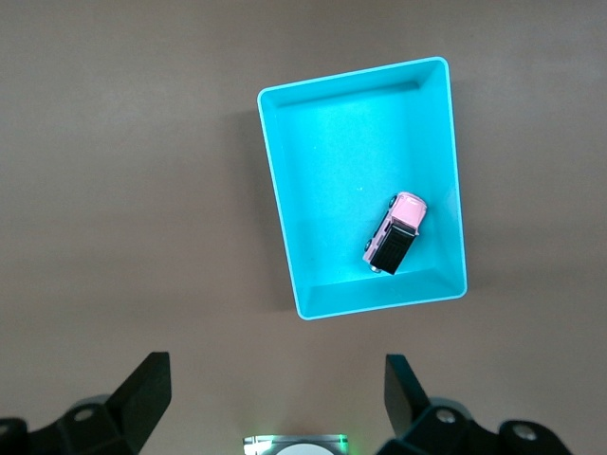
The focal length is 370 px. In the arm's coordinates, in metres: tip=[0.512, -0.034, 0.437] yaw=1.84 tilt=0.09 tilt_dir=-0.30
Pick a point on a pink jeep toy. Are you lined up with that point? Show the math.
Pink jeep toy: pixel (391, 242)
Where the gripper would land: (309, 214)
Error right in the picture ≈ 0.124 m
Error up in the picture ≈ -0.036 m
Picture right, in the arm's axes = (cos(yaw), sin(yaw)) = (cos(1.84), sin(1.84)) = (-0.266, 0.964)
Picture up, in the arm's axes = (-sin(yaw), cos(yaw)) = (-0.964, -0.266)
Move = error right * picture right + error up * picture up = 0.124 * (-0.266, 0.964) + (-0.036) * (-0.964, -0.266) = (0.002, 0.129) m
New position = tip + move = (0.512, -0.034) + (0.002, 0.129) = (0.514, 0.095) m
Distance to move = sqrt(0.002^2 + 0.129^2) = 0.129 m
Lined up (within 0.02 m)? 0.129 >= 0.02, so no
